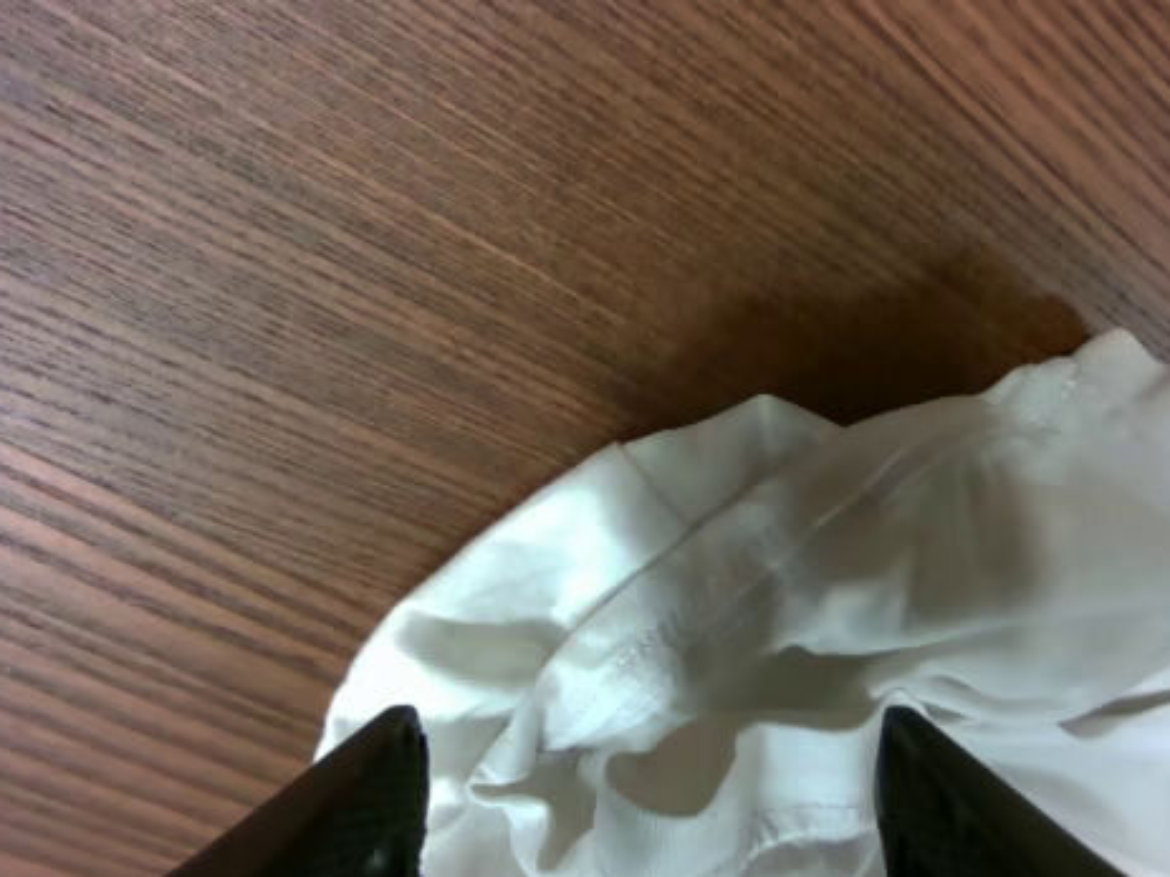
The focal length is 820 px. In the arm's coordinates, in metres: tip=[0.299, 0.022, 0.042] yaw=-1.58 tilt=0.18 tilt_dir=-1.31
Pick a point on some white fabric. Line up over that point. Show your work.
White fabric: at (991, 557)
Spot straight below the gripper: (606, 555)
Error right in the image ≈ 0.060 m
Error up in the image ≈ 0.004 m
Image right, in the arm's axes = (cos(yaw), sin(yaw)) = (cos(-1.58), sin(-1.58)) = (-0.009, -1.000)
Image up, in the arm's axes = (-sin(yaw), cos(yaw)) = (1.000, -0.009)
Move = error right × image right + error up × image up = 0.060 × (-0.009, -1.000) + 0.004 × (1.000, -0.009) = (0.003, -0.060) m
Target = tip + move = (0.299, 0.022) + (0.003, -0.060) = (0.302, -0.038) m
Distance to move = √(0.003² + (-0.060)²) = 0.060 m
Already lined up (within 0.02 m)? 0.060 ≥ 0.02, so no
